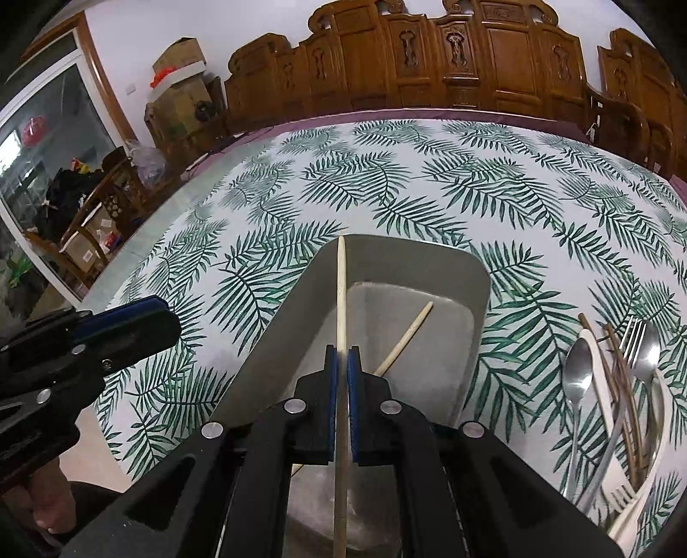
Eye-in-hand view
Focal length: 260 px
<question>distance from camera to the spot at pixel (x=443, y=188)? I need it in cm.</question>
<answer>about 30.0 cm</answer>
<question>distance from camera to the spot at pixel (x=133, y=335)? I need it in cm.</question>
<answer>about 8.3 cm</answer>
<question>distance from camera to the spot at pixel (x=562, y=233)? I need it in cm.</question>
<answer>about 20.6 cm</answer>
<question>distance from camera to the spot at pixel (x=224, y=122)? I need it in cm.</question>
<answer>about 147.8 cm</answer>
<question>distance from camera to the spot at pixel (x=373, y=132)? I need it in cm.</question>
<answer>about 49.4 cm</answer>
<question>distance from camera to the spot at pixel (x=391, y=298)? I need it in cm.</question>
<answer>about 21.3 cm</answer>
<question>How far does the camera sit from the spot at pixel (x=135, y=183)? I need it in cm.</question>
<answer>about 96.2 cm</answer>
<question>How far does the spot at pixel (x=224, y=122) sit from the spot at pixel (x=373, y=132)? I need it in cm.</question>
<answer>about 158.7 cm</answer>
